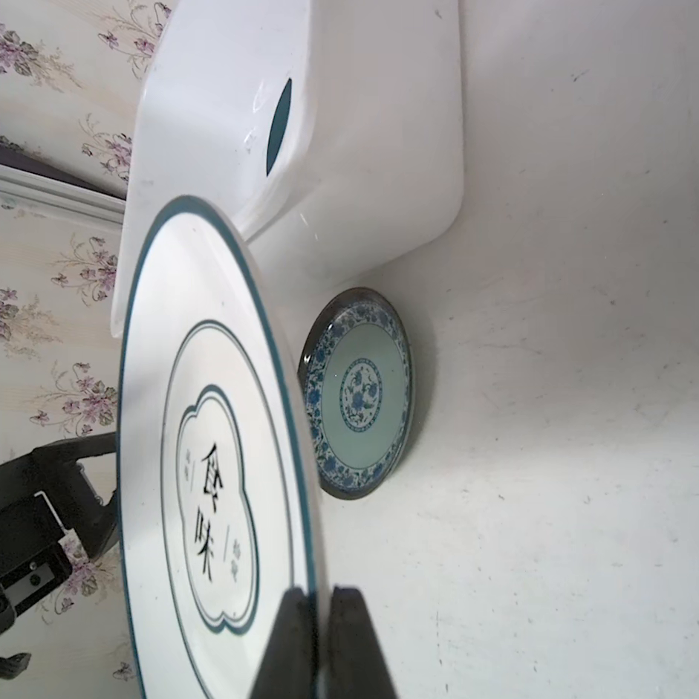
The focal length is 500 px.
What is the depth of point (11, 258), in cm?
81.9
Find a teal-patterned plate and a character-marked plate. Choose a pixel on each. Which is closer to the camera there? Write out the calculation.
Teal-patterned plate: pixel (353, 371), depth ~ 40.9 cm
Character-marked plate: pixel (215, 446), depth ~ 15.7 cm
Comparison: 15.7 < 40.9
Answer: character-marked plate
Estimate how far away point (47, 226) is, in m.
0.86
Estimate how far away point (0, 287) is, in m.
0.80
